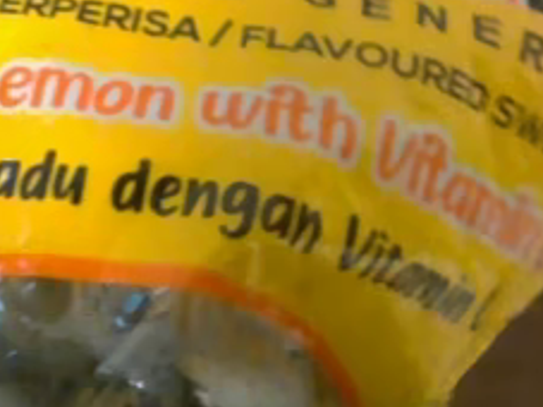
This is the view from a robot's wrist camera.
(1) Please verify whether the lens is less than 0.1 metres from pixel [149, 245]. (yes/no)
Solution: yes
(2) Quick one: depth of pixel [388, 317] in m?
Solution: 0.080
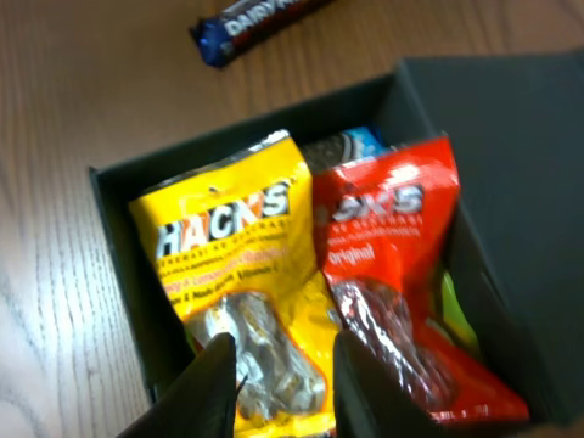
(3) Please verify whether the lens is less than 0.1 metres from pixel [400, 132]. (yes/no)
Solution: no
(4) Quick one: depth of pixel [326, 85] in m?
Solution: 0.304
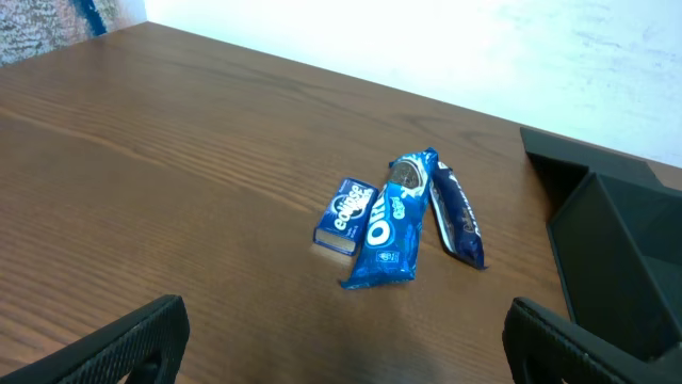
(5) Please verify whether the lens is less than 1 metre from pixel [623, 98]. (yes/no)
Solution: yes
(6) Quick one: depth of pixel [113, 243] in m?
Solution: 0.273
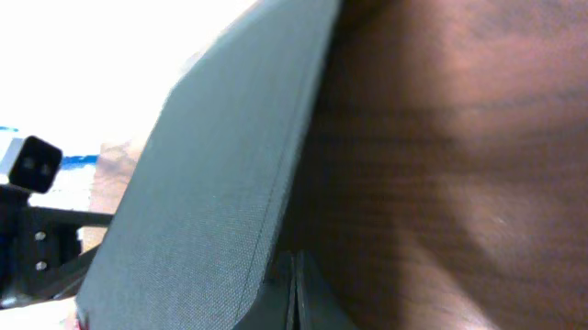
(7) Please verify whether the lens is less than 0.06 metres from pixel [376, 205]. (yes/no)
Solution: no
(8) Quick one: depth of pixel [427, 119] in m?
Solution: 0.121
